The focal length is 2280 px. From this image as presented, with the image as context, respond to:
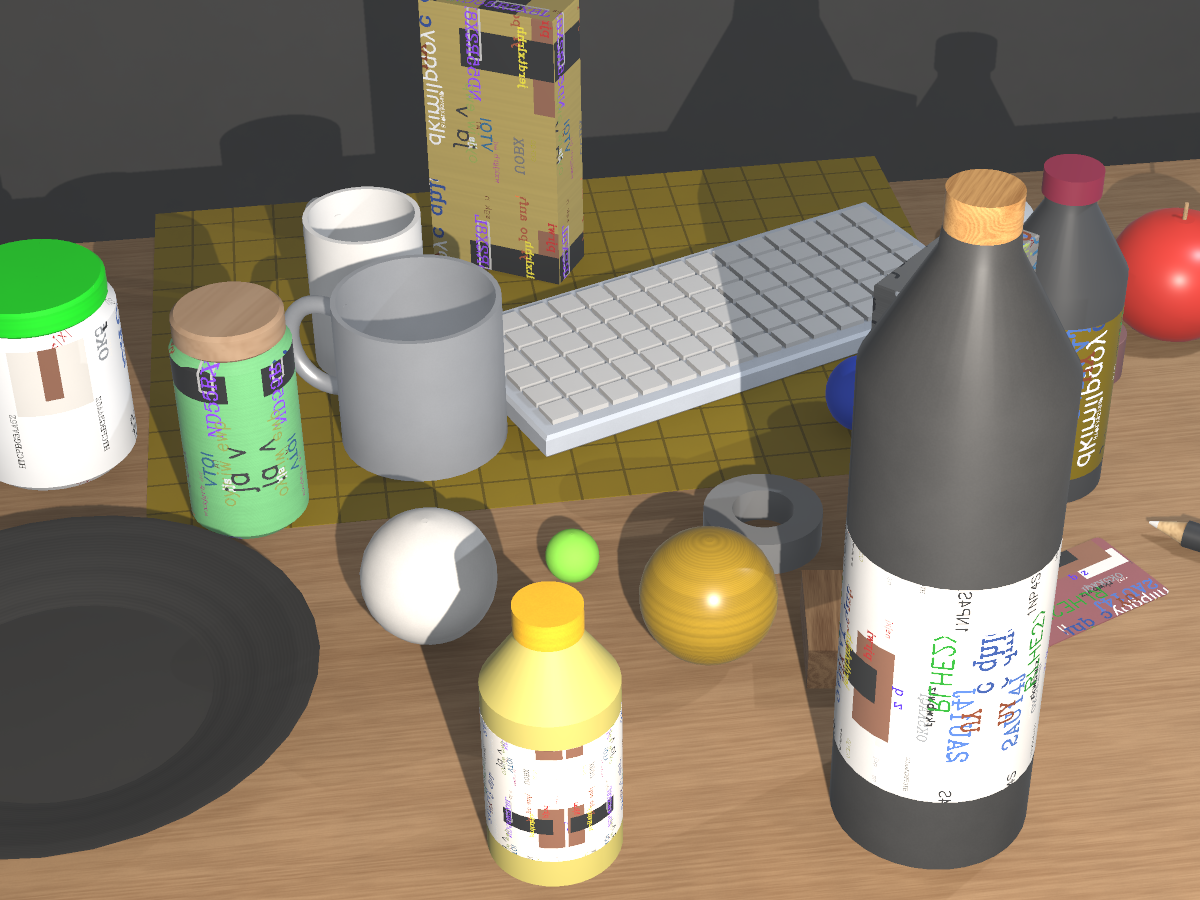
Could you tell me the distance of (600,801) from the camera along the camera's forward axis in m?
0.968

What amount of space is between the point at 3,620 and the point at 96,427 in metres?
0.130

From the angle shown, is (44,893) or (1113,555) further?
(1113,555)

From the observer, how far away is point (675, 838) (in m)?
1.009

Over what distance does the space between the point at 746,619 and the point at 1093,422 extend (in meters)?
0.239

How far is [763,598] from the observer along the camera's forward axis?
1.072m

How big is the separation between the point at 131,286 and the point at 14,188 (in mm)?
393

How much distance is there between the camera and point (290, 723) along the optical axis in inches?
41.02

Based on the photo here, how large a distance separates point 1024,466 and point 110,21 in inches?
39.93

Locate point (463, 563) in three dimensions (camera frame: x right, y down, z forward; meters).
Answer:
(-0.065, 0.054, 1.083)

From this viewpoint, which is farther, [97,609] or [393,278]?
[393,278]

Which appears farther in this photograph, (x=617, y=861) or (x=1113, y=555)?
(x=1113, y=555)

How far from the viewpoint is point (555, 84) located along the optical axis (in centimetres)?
131.9

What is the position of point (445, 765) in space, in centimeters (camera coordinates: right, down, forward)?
(-7.1, 14.5, 104.9)

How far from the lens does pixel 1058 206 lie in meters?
1.128

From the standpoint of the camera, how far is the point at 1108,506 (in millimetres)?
1204

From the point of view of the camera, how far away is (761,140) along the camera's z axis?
1.806 metres
